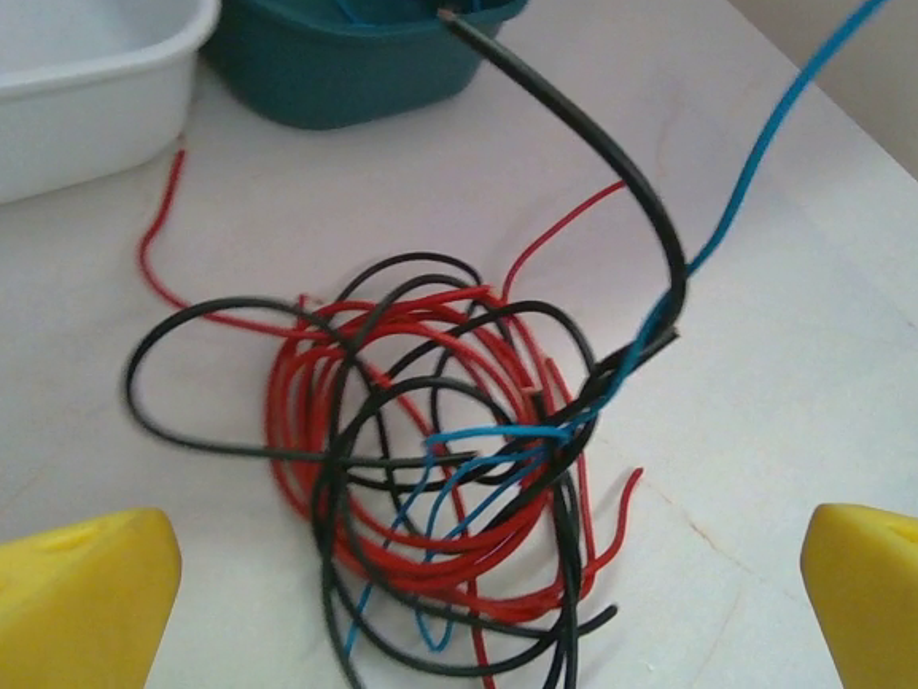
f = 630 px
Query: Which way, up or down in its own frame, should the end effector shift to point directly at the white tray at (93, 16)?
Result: Up.
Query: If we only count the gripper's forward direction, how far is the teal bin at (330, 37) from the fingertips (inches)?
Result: 7.6 in.
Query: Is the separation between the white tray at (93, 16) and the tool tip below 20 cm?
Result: No.
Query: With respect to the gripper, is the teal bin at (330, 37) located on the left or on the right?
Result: Left.
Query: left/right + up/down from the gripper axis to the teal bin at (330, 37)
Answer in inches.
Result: Left 2.4 in, up 2.4 in.
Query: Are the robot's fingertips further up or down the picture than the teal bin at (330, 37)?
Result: Down.
